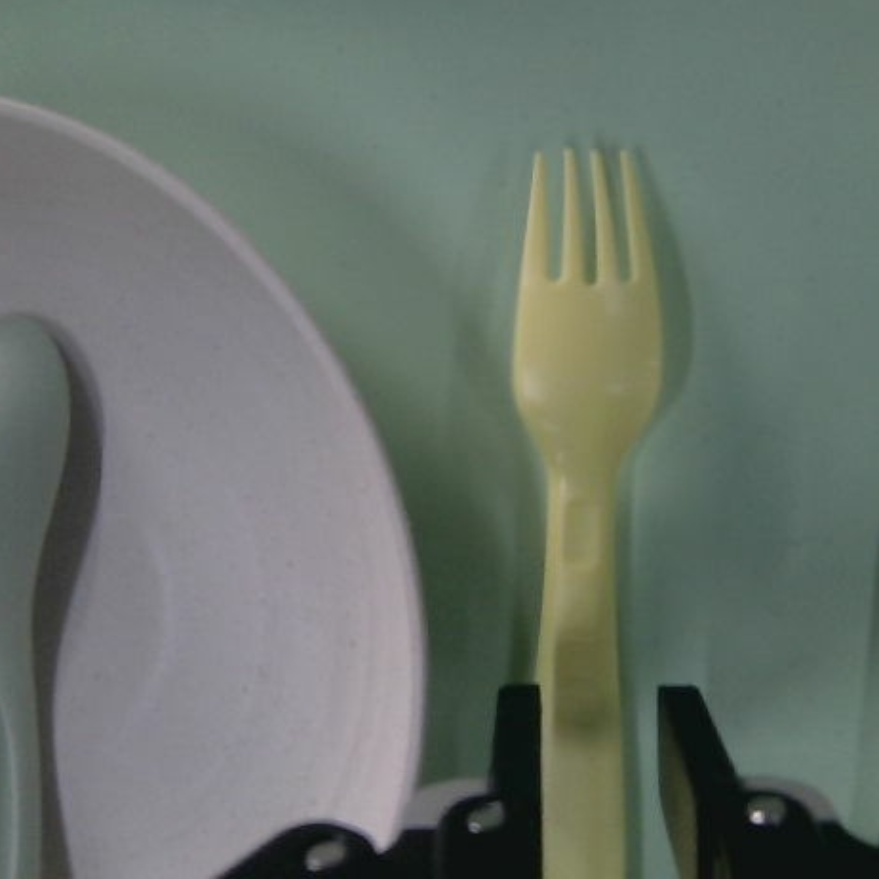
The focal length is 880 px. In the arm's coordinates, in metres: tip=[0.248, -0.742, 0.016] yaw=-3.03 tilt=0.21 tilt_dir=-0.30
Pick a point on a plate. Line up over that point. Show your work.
Plate: at (231, 630)
Going straight down, the gripper lands at: (598, 743)
Gap right in the image ≈ -0.073 m
Gap up in the image ≈ 0.018 m
Image right, in the arm's axes = (cos(yaw), sin(yaw)) = (cos(-3.03), sin(-3.03)) = (-0.994, -0.111)
Image up, in the arm's axes = (-sin(yaw), cos(yaw)) = (0.111, -0.994)
Move = gap right × image right + gap up × image up = -0.073 × (-0.994, -0.111) + 0.018 × (0.111, -0.994) = (0.075, -0.010) m
Goal = tip + move = (0.248, -0.742) + (0.075, -0.010) = (0.323, -0.752) m
Length of the move = √(0.075² + (-0.010)²) = 0.076 m
Lined up before the move (within 0.02 m)? 0.076 ≥ 0.02, so no
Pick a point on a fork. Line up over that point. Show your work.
Fork: at (586, 341)
Going straight down, the gripper lands at: (598, 743)
Gap right in the image ≈ 0.000 m
Gap up in the image ≈ 0.072 m
Image right, in the arm's axes = (cos(yaw), sin(yaw)) = (cos(-3.03), sin(-3.03)) = (-0.994, -0.111)
Image up, in the arm's axes = (-sin(yaw), cos(yaw)) = (0.111, -0.994)
Move = gap right × image right + gap up × image up = 0.000 × (-0.994, -0.111) + 0.072 × (0.111, -0.994) = (0.008, -0.072) m
Goal = tip + move = (0.248, -0.742) + (0.008, -0.072) = (0.256, -0.814) m
Length of the move = √(0.008² + (-0.072)²) = 0.072 m
Lined up before the move (within 0.02 m)? 0.072 ≥ 0.02, so no
